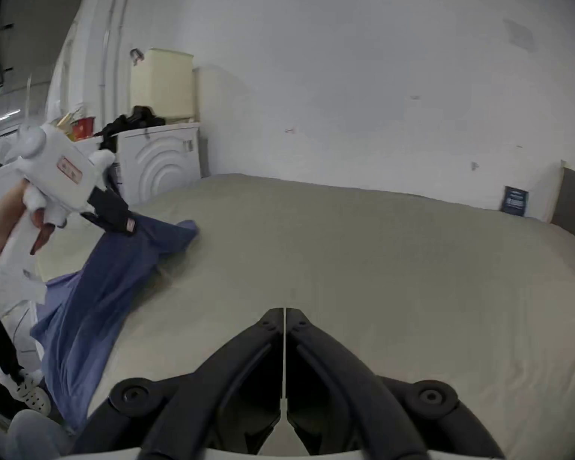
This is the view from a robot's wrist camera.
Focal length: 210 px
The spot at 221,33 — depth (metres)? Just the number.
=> 0.929
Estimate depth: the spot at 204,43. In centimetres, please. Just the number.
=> 99.4
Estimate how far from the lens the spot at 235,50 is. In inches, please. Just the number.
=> 37.6
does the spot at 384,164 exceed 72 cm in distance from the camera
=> Yes.
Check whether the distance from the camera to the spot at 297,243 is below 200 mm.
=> No.
